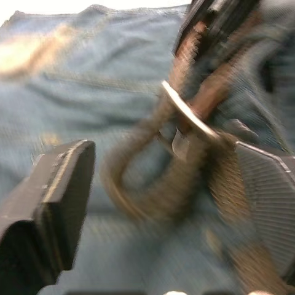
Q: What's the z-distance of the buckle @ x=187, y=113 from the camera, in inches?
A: The depth of the buckle @ x=187, y=113 is 5.0 in.
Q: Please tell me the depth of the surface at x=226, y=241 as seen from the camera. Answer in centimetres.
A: The surface at x=226, y=241 is at a depth of 12.0 cm.
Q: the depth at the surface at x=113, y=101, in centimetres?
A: The depth of the surface at x=113, y=101 is 23.5 cm.
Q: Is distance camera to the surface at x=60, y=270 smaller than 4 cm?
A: no
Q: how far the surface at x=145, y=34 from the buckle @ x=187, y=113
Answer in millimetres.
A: The direct distance between the surface at x=145, y=34 and the buckle @ x=187, y=113 works out to 224 mm.
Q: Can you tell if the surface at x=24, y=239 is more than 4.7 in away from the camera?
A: no
